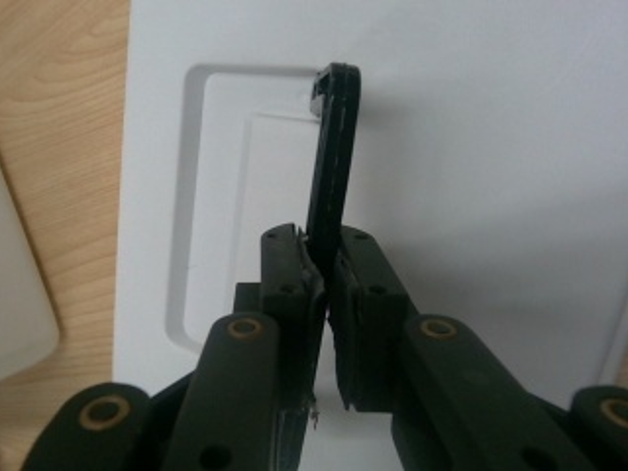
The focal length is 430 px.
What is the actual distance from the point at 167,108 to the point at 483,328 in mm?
133

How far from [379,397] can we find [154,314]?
12.8 cm

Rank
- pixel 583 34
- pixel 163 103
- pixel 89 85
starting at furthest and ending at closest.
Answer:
pixel 89 85
pixel 163 103
pixel 583 34

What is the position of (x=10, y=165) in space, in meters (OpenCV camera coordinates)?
(-0.193, -0.044, 0.253)

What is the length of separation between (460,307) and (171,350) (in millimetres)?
117

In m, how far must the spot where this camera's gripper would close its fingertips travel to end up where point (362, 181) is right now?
0.033

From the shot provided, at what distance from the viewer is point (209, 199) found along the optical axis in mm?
163

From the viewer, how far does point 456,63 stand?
116mm

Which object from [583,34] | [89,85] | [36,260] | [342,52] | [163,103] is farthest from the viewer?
[36,260]

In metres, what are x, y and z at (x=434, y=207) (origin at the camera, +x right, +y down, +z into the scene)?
(0.034, -0.008, 0.124)

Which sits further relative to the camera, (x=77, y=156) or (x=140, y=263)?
(x=77, y=156)

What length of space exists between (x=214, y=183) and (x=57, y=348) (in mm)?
185

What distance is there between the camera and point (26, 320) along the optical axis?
23.1 centimetres

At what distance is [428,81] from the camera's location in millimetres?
119

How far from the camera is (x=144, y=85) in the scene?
0.534ft

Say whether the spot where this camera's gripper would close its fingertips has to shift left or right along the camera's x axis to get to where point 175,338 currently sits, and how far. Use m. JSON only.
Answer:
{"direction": "left", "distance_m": 0.057}

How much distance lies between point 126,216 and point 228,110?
6.7 centimetres

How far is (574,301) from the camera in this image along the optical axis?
114mm

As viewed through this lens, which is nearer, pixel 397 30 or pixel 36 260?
pixel 397 30

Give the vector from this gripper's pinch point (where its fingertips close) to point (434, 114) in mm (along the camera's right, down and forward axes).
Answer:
(34, -40, 7)

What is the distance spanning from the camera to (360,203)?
13.2 cm

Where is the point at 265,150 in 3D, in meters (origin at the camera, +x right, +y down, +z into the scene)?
(-0.017, -0.030, 0.149)

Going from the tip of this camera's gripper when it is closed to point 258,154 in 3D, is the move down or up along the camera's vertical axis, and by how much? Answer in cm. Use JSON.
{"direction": "up", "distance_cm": 3.5}

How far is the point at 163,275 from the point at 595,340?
146 millimetres

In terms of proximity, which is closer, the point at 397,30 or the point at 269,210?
the point at 397,30

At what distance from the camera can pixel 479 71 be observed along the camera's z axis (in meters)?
0.114

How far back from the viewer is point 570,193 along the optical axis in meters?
0.110
